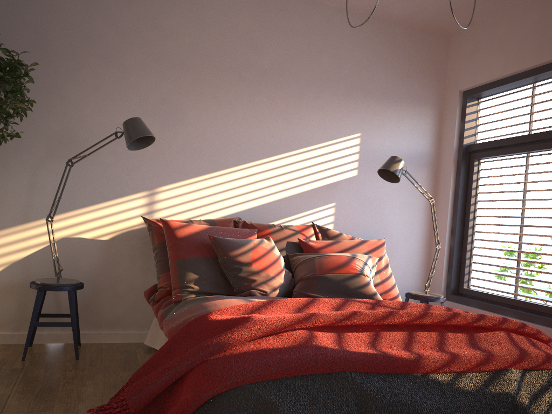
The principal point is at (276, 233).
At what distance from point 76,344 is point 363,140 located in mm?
2858

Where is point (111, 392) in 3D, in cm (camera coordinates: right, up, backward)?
(-91, -88, -263)

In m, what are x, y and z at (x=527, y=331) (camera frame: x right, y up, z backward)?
(1.26, -0.49, -2.40)

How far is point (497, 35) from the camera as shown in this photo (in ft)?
13.1

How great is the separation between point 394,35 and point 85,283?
341 centimetres

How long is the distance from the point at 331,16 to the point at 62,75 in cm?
226

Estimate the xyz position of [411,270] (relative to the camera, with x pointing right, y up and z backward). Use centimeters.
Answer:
(129, -36, -453)

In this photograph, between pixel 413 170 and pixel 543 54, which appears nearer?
pixel 543 54

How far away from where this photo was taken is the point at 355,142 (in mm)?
4267

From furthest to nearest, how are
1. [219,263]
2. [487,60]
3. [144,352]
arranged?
[487,60] → [144,352] → [219,263]

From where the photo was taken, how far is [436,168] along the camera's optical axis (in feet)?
15.0

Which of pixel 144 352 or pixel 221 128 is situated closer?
pixel 144 352

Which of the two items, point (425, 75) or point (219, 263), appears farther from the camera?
point (425, 75)

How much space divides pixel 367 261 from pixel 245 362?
1846mm

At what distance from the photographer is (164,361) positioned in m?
2.10

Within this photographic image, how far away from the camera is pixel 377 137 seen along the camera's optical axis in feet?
14.2

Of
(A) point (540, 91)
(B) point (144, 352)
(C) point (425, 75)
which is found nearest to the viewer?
(B) point (144, 352)

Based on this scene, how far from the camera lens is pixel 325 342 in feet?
6.33

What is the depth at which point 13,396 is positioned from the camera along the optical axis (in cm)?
247

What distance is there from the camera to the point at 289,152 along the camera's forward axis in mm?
4054

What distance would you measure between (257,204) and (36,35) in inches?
79.4

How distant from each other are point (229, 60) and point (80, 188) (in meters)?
1.54

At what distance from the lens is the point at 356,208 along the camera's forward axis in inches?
169
